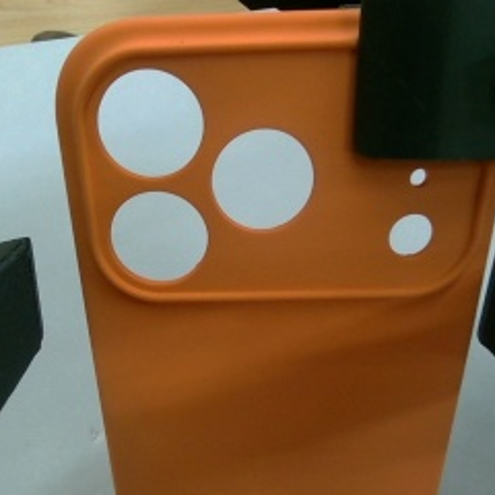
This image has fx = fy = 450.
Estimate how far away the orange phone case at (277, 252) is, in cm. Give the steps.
Physical span ≈ 7.2 cm
Edges: (79, 252), (485, 252)
Apparent span = 485 - 79 = 406 px
Depth = focal length * physical span / apparent span = 450 * 7.2 / 406 = 8.0 cm
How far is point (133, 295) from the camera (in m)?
0.081
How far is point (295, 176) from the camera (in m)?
0.322
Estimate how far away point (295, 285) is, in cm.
8.2
